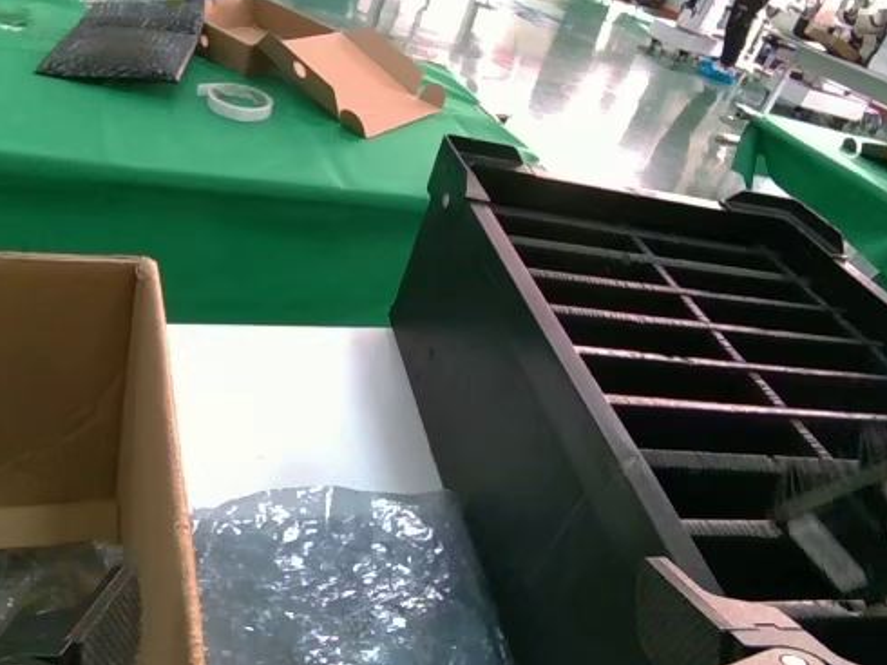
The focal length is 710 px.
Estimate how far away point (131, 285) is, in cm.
30.4
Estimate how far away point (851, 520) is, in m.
0.33
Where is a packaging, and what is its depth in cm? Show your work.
Pixel: (352, 71)
Opposite edges: (207, 2), (430, 114)
Size in pixels = sqrt((430 - 207)^2 + (114 - 2)^2) = 250 px
Physical size: about 40.6 cm
Depth = focal length * physical size / size in pixels = 710 * 40.6 / 250 = 115.3 cm
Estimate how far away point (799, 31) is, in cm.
401.2
